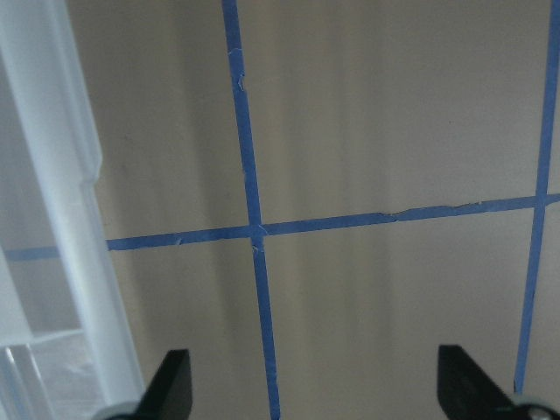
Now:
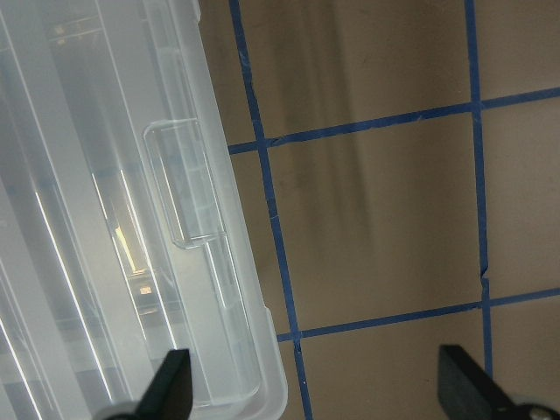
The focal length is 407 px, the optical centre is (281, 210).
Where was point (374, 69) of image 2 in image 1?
[109, 175]
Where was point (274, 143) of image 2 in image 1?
out of view
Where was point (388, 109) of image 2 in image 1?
[133, 228]
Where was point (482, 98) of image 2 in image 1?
[264, 222]
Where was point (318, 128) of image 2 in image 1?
[36, 245]
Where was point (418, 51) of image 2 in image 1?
[171, 155]
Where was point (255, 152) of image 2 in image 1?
out of view
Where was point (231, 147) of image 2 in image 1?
out of view
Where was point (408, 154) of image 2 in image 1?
[166, 284]
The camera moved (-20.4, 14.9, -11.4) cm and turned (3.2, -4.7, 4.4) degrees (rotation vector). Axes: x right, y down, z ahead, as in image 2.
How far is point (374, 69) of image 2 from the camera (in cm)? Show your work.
Match in image 1: (109, 175)
Lens distortion: small
Corrected for the turn = (109, 175) rotated by (-3.2, 4.7, -4.4) degrees = (146, 210)
Disparity in x = 146 - 374 = -228 px
Pixels from centre = 146 - 281 = -135 px
Depth = (focal length · move right - pixels from centre · move ahead) / disparity = (407 · (-20.4) - (-135) · (-11.4)) / (-228) = (-8302.8 - 1539) / (-228) = -9841.8 / (-228) = 43.2 cm
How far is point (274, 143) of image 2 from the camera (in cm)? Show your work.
Match in image 1: out of view, so can't triangulate
Estimated depth ≈ 44.9 cm
